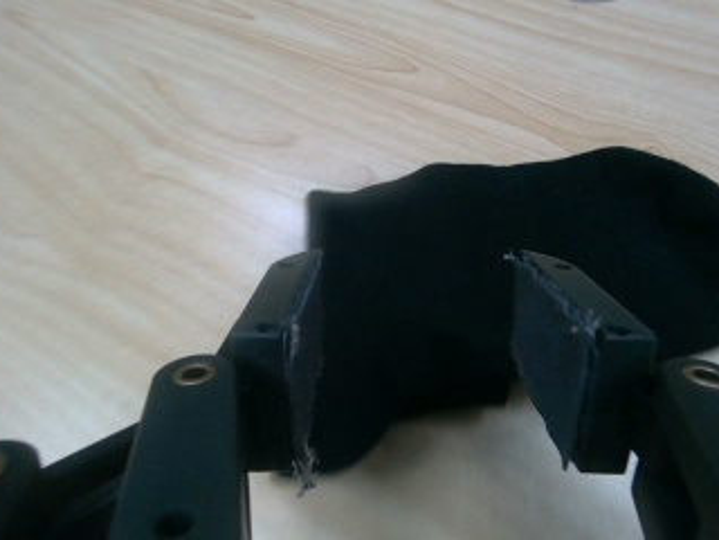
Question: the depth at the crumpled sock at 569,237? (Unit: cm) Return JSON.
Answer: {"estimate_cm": 16.9}

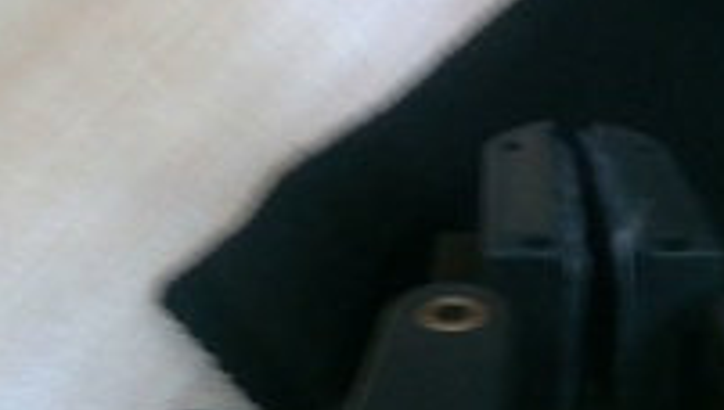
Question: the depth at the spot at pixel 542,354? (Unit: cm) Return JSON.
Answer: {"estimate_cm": 7.9}

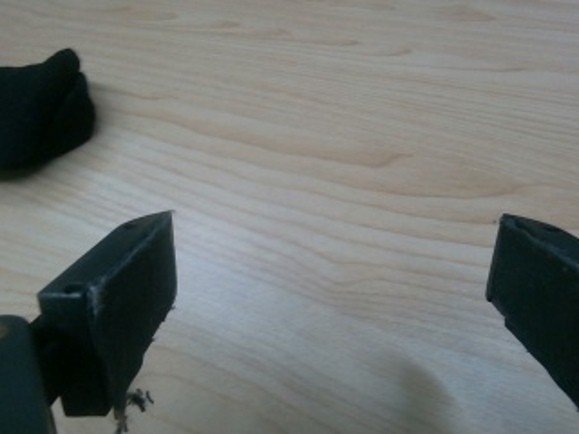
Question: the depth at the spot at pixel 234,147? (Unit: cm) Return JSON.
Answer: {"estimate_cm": 18.7}

